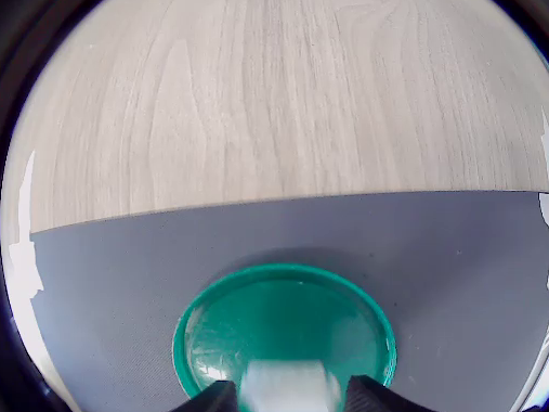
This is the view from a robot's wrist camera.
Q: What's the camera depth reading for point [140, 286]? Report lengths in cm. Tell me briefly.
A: Along the camera's viewing axis, point [140, 286] is 10.4 centimeters out.
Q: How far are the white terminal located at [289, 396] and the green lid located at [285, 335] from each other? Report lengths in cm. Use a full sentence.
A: The direct distance between the white terminal located at [289, 396] and the green lid located at [285, 335] works out to 3.0 centimeters.
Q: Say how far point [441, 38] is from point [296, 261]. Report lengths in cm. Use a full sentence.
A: The direct distance between point [441, 38] and point [296, 261] works out to 13.6 centimeters.
